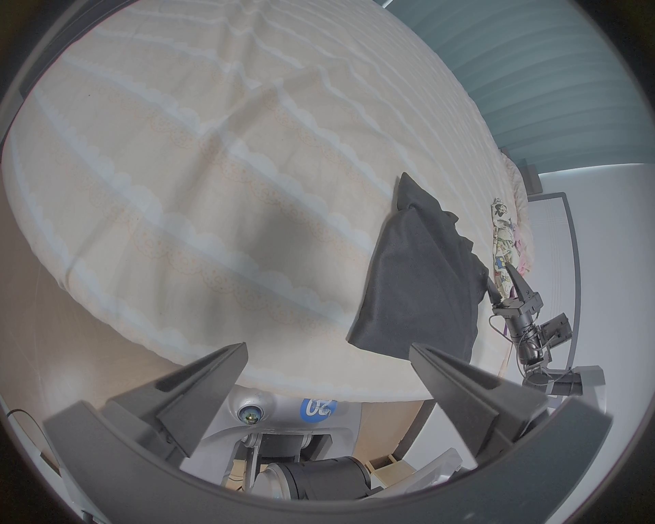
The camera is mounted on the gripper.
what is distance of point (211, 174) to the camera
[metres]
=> 0.109 m
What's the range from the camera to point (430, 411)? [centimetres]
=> 88.2 cm
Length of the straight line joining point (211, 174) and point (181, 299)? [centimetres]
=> 9.4 cm
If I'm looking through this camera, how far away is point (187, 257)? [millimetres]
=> 104 mm
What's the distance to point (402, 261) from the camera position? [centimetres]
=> 18.0 cm
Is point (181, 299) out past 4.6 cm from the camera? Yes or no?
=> Yes
